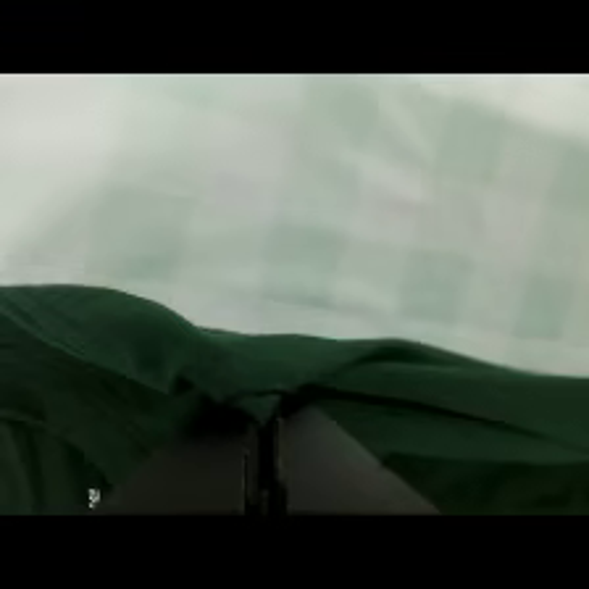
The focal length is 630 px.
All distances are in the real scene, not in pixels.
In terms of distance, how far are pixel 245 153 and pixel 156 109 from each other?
0.04m

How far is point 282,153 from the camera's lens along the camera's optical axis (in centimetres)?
28.4

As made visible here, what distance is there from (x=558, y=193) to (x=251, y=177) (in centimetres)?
17.4

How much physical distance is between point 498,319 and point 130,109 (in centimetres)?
21.7

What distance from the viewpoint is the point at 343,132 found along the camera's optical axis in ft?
0.96

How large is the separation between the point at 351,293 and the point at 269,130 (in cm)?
8.7

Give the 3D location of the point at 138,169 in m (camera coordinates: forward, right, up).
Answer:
(0.263, -0.057, 0.056)

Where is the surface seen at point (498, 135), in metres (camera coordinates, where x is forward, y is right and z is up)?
(0.320, 0.113, 0.086)

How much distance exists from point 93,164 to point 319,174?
0.10 m

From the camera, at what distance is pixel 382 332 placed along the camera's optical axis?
31.9cm

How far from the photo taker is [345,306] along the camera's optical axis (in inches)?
12.13

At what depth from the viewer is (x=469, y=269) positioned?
1.080 feet

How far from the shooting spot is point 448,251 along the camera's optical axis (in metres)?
0.32

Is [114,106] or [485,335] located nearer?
[114,106]

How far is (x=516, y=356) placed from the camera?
351 millimetres

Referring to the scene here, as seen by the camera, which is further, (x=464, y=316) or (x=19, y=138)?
(x=464, y=316)

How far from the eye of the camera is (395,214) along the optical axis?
0.31 meters

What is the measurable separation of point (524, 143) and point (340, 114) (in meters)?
0.10

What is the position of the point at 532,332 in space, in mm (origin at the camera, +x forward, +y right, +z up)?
(352, 144, -16)

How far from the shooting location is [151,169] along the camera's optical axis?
0.870ft
